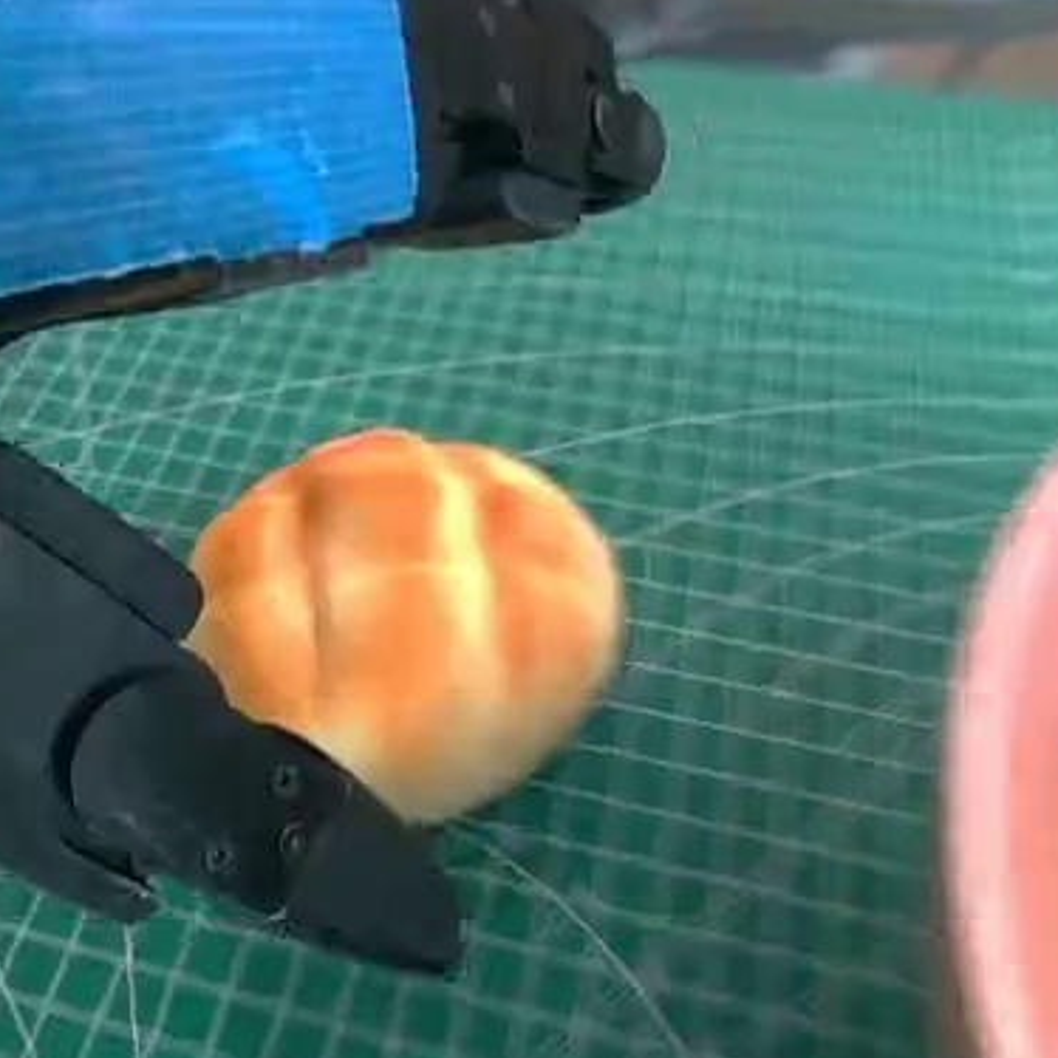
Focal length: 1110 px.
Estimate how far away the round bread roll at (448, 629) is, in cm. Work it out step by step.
Physical size: about 7.0 cm
Opposite edges: (244, 497), (581, 715)
Apparent size = sqrt((581 - 244)^2 + (715 - 497)^2) = 401 px
Depth = focal length * physical size / apparent size = 1110 * 7.0 / 401 = 19.4 cm
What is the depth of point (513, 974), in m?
0.185
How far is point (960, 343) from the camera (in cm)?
27.6
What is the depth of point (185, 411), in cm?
27.3
